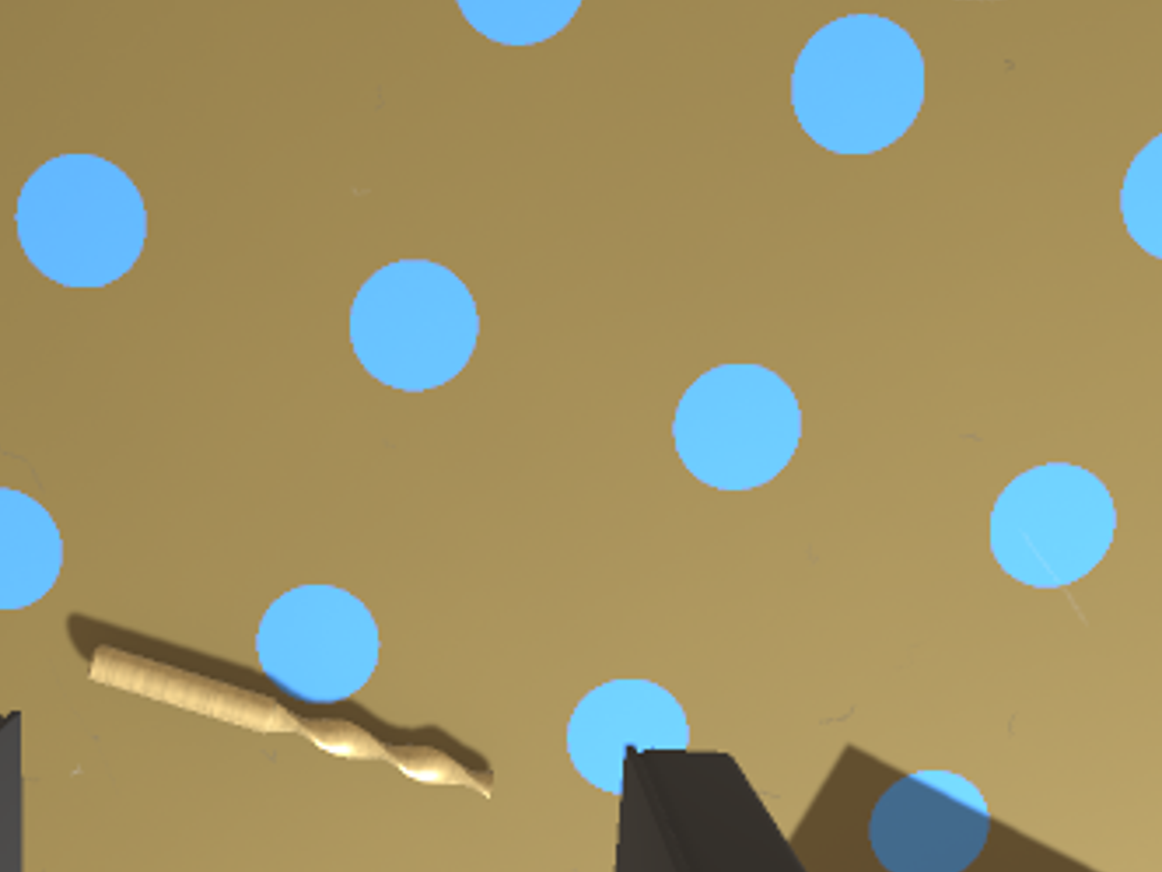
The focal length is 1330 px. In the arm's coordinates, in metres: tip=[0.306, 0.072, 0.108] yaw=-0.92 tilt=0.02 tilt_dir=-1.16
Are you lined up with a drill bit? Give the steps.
Drill bit: at (274, 716)
Going straight down, the gripper lands at: (365, 622)
Error right in the picture ≈ -0.014 m
Error up in the picture ≈ -0.015 m
Picture right, in the arm's axes = (cos(yaw), sin(yaw)) = (cos(-0.92), sin(-0.92)) = (0.606, -0.796)
Picture up, in the arm's axes = (-sin(yaw), cos(yaw)) = (0.796, 0.606)
Move = error right × picture right + error up × picture up = -0.014 × (0.606, -0.796) + (-0.015) × (0.796, 0.606) = (-0.020, 0.002) m
Goal = tip + move = (0.306, 0.072) + (-0.020, 0.002) = (0.286, 0.074) m
Distance to move = √((-0.020)² + 0.002²) = 0.02010 m
Lined up (within 0.02 m)? 0.02010 ≥ 0.02, so no
